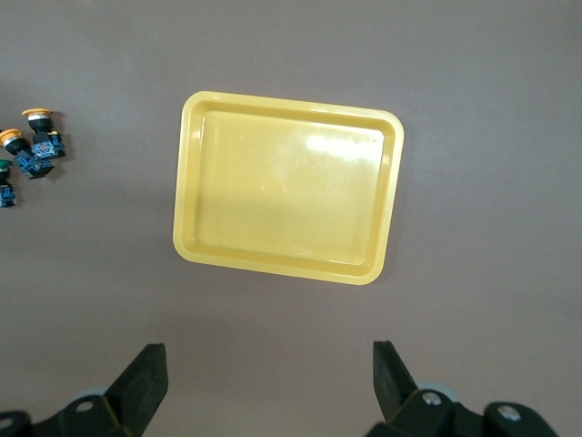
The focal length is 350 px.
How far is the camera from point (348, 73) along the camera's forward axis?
20.69 inches

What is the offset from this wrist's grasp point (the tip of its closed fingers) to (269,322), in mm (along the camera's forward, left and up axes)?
(428, 29, -113)

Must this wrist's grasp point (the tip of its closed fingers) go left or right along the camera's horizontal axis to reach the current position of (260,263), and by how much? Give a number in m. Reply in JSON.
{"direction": "left", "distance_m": 0.041}

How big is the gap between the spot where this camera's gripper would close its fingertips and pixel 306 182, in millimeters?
409

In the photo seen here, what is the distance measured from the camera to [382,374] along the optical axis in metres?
0.133

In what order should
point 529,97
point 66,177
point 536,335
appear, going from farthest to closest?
point 66,177 → point 536,335 → point 529,97

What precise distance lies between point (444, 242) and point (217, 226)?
0.361 m

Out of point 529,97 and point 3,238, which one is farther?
point 3,238

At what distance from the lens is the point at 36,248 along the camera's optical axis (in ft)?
2.013

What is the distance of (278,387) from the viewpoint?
23.88 inches

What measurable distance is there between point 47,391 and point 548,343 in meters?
0.878

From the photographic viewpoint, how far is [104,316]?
619 mm

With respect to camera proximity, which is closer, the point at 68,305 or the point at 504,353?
the point at 504,353

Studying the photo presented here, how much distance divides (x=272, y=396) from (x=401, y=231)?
14.16 inches

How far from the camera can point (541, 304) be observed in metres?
0.546

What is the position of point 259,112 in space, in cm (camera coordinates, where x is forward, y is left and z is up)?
(53.8, 5.1, 16.4)

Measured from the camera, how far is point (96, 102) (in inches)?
22.33

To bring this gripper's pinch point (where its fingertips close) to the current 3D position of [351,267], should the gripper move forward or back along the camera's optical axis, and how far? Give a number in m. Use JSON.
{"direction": "forward", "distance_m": 0.399}

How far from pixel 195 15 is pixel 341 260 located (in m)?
0.443

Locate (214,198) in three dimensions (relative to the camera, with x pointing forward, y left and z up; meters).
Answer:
(0.572, 0.128, 0.036)

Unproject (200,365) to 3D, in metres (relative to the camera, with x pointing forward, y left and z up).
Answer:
(0.615, 0.163, -0.255)

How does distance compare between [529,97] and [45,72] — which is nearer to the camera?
[529,97]

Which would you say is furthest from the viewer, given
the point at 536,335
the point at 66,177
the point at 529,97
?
the point at 66,177

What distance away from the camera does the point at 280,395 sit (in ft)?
1.997

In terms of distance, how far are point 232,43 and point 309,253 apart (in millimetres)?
347

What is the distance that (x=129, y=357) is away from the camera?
62.6 centimetres

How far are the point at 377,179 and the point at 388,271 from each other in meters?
0.147
